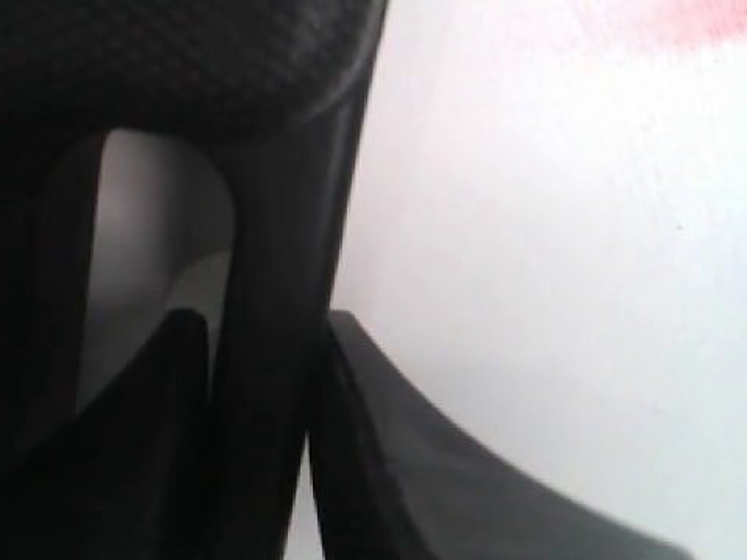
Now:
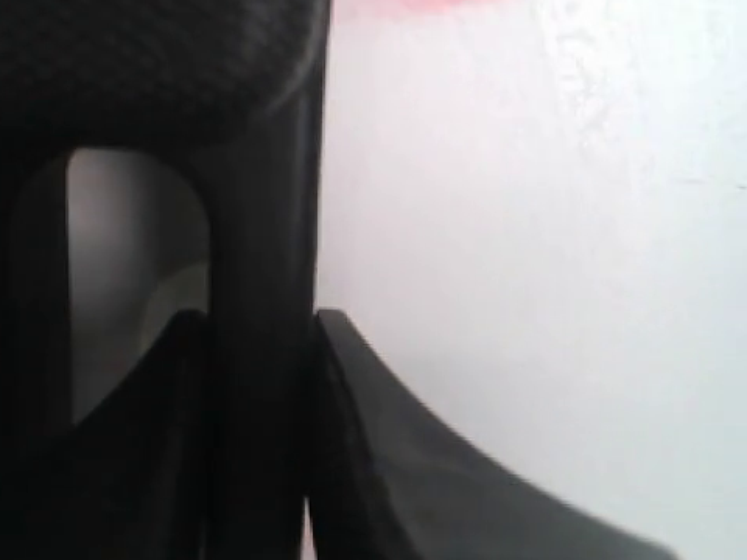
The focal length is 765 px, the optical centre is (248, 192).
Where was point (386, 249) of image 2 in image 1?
[629, 285]
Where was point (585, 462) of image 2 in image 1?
out of view
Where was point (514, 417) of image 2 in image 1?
[745, 464]
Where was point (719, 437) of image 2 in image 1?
out of view
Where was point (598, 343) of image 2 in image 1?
out of view
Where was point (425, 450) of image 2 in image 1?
on the gripper
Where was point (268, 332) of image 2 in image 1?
moved
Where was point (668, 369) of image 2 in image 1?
out of view
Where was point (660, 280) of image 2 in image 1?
out of view
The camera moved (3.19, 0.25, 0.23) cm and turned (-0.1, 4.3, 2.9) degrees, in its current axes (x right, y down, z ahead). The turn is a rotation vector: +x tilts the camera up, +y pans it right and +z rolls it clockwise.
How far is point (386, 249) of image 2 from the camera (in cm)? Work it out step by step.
In image 1: (629, 285)
Lens distortion: small
Without the rotation = (629, 285) rotated by (0.1, -4.3, -2.9) degrees = (564, 263)
Disparity in x = 564 − 386 = 178 px
Pixels from centre = 564 − 248 = 316 px
Depth = (focal length × move right − pixels from centre × move ahead) / disparity = (765 × 3.19 − 316 × 0.23) / 178 = (2440.35 − 72.68) / 178 = 2367.67 / 178 = 13.3 cm
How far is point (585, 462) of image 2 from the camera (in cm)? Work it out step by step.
In image 1: out of view, so can't triangulate
Estimated depth ≈ 14.7 cm
